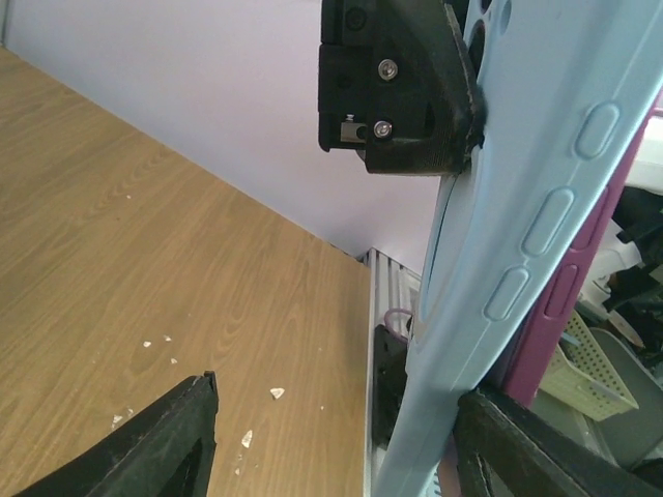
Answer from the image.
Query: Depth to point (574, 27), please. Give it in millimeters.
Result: ~52 mm
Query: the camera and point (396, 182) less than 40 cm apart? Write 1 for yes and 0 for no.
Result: 0
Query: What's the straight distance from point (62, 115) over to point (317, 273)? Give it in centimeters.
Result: ~43.4 cm
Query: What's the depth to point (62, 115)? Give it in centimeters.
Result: ~56.9 cm
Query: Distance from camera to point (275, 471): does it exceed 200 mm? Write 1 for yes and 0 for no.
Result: 1
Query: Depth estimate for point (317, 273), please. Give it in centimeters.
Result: ~65.6 cm
